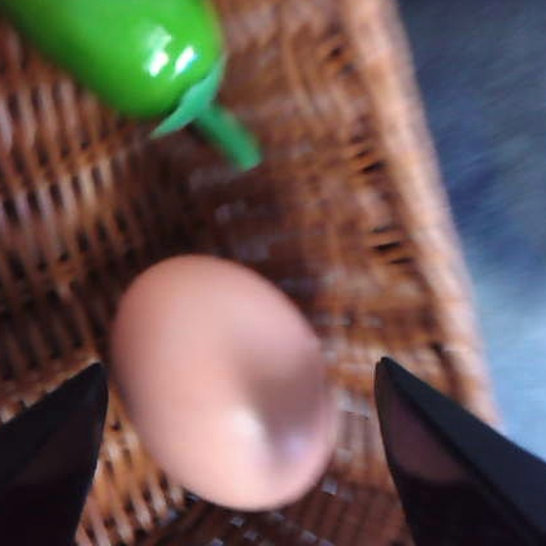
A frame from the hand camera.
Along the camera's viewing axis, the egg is 12 centimeters out.
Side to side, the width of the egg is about 4 centimeters.
